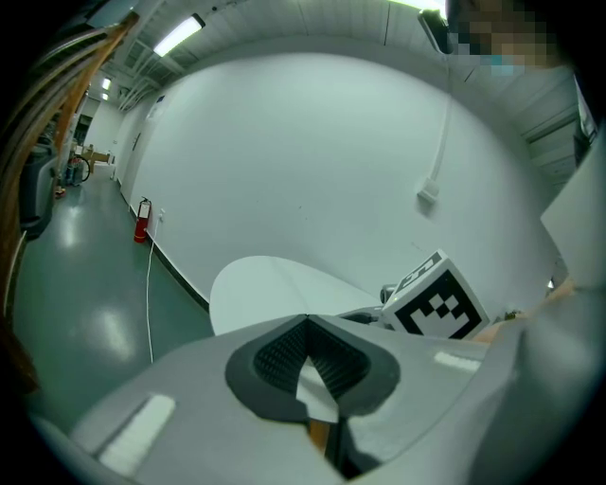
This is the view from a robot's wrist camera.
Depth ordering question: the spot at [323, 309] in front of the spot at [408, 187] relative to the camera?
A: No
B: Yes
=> B
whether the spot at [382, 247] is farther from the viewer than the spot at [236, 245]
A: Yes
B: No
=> B
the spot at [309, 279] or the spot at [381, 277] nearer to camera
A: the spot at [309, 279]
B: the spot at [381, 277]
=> A
